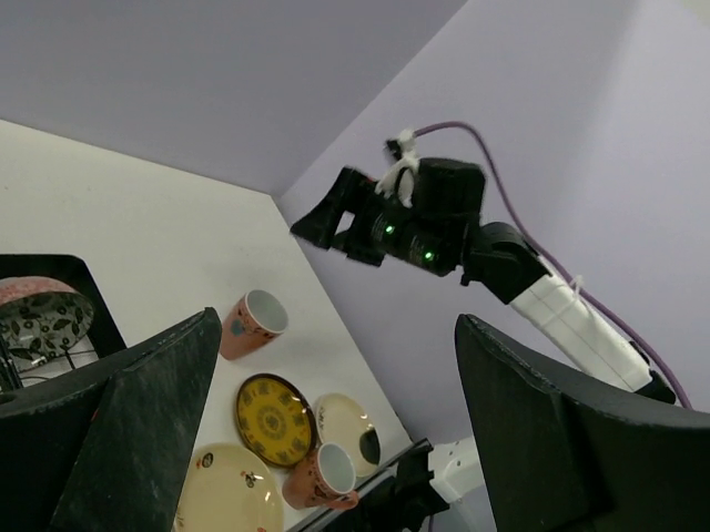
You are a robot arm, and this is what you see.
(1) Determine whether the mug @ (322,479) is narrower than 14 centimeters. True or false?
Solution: true
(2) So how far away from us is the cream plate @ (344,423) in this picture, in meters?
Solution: 0.775 meters
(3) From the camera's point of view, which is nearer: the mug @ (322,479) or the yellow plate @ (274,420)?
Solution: the mug
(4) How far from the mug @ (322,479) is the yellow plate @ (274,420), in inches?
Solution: 5.7 inches
